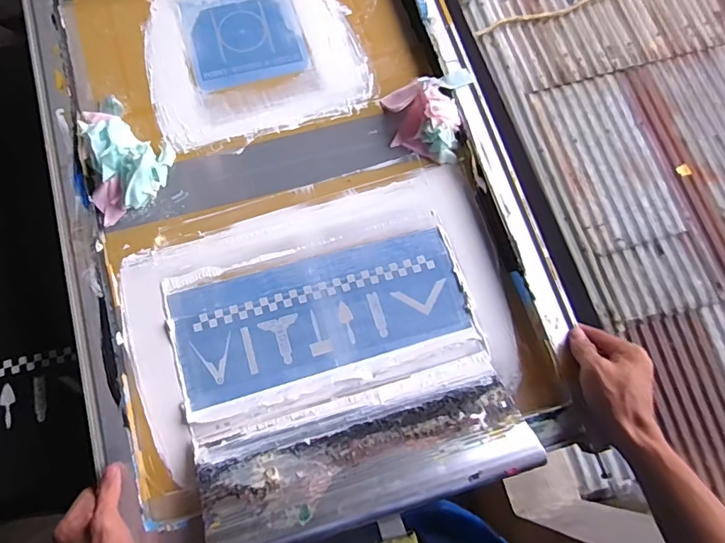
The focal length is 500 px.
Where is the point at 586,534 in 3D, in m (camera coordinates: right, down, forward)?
(0.437, 0.521, 1.095)

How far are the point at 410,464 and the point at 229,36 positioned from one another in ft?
1.863

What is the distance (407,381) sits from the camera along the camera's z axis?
56.4 cm

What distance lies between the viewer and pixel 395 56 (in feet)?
2.189

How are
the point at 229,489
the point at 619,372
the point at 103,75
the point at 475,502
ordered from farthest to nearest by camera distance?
1. the point at 475,502
2. the point at 103,75
3. the point at 619,372
4. the point at 229,489

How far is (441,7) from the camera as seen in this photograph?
67.6 cm

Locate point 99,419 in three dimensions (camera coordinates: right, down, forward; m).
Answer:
(-0.275, 0.154, 0.495)

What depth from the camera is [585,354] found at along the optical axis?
56.4 cm

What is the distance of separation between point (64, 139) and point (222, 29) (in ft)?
0.841

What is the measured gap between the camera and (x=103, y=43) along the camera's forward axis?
0.604 m

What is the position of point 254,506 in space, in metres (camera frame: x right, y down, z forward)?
(-0.104, 0.223, 0.475)

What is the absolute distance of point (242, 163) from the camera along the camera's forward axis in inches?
23.76

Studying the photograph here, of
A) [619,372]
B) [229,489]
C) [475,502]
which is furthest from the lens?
[475,502]

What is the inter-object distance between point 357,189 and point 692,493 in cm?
43.7

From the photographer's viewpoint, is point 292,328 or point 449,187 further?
point 449,187

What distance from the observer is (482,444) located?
0.519 meters

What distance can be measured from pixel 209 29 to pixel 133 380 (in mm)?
464

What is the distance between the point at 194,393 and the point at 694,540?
1.590 ft

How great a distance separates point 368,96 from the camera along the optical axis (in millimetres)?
649

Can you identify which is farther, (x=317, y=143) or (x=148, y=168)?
(x=317, y=143)

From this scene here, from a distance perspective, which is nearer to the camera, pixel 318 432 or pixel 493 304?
pixel 318 432

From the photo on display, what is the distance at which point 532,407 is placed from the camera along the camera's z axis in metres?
0.614

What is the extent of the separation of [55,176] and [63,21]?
0.236 meters
